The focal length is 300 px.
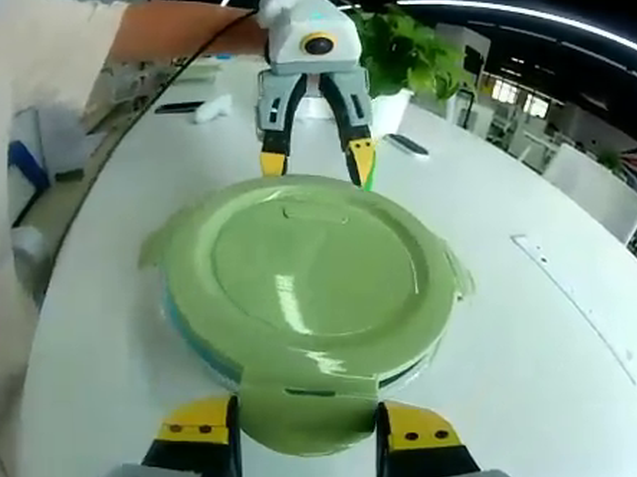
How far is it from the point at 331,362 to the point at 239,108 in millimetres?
768

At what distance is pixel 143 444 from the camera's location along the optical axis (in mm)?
121

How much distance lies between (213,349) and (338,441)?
0.201 feet

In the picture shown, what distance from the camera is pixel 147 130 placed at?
54.3cm

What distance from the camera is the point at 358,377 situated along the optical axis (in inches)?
4.20

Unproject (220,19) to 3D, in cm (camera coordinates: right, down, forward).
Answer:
(-10.4, -23.9, 25.4)

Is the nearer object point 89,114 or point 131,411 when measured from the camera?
point 131,411

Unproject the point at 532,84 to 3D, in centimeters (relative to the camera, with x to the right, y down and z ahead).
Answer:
(391.5, -294.5, 406.2)

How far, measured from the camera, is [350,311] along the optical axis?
14.3 cm

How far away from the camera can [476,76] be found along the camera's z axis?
3.275m

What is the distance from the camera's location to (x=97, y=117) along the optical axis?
2.392m

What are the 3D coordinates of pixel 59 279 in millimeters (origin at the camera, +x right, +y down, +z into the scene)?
(-235, 32, 200)

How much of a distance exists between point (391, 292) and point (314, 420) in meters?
0.081

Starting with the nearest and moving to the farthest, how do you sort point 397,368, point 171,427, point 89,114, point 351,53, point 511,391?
1. point 171,427
2. point 397,368
3. point 511,391
4. point 351,53
5. point 89,114

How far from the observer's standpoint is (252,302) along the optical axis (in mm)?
138

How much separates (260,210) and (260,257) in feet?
0.156

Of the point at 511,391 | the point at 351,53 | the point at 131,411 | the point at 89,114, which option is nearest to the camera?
the point at 131,411

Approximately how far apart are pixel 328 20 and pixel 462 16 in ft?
19.760

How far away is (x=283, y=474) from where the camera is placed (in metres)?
0.126

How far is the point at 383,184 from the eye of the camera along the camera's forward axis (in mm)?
454

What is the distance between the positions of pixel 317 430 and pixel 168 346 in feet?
0.431

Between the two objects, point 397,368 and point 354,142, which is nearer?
point 397,368

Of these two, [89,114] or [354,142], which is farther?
[89,114]
